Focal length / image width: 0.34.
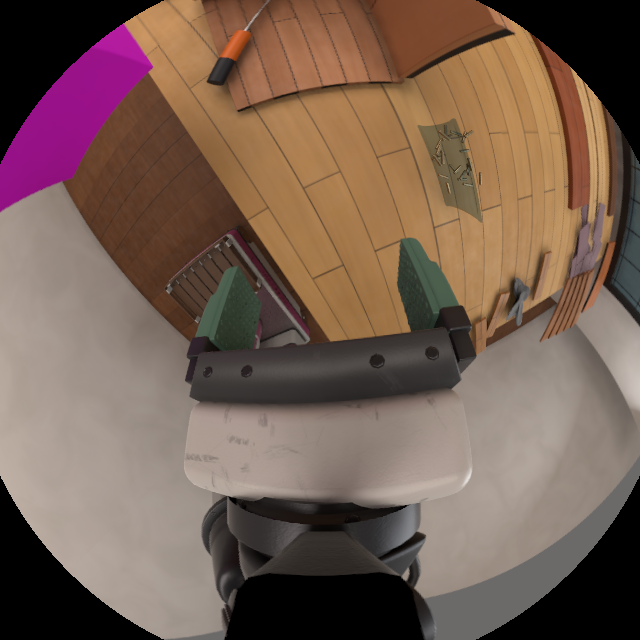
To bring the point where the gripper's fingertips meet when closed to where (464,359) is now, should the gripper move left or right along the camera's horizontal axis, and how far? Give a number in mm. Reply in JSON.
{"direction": "right", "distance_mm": 50}

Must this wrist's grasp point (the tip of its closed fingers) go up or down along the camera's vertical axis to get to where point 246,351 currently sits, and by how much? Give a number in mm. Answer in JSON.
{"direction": "down", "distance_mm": 40}

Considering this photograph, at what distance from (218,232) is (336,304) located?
3.161 ft

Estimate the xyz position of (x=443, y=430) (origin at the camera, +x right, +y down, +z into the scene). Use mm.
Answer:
(33, 29, 45)

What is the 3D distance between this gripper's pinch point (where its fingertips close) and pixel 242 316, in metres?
0.054

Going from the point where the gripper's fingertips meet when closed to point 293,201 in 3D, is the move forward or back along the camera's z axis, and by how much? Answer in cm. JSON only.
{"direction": "forward", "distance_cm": 30.0}

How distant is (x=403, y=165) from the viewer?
0.376 m

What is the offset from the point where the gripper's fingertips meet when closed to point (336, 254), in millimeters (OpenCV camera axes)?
(41, -137, 396)

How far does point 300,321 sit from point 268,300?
0.954 feet

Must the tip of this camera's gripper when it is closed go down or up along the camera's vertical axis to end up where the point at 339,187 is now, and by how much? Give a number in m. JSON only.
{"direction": "up", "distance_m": 0.266}

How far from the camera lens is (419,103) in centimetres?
26.5

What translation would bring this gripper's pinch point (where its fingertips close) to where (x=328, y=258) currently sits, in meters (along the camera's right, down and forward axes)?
(0.021, -0.128, 0.402)

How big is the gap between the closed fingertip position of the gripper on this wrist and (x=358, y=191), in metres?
0.402

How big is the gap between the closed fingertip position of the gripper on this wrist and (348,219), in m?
0.401

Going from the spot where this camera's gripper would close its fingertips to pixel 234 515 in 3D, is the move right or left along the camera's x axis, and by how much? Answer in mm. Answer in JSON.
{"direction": "left", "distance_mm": 25}

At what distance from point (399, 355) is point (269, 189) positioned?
1.556ft

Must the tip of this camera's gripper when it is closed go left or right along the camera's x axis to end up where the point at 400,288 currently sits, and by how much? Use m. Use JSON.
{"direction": "right", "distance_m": 0.049}

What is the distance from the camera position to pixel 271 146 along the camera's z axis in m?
0.339

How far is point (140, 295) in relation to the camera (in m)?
1.313

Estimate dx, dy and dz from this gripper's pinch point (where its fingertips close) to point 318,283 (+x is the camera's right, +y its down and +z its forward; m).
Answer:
(-0.005, -0.071, 0.449)
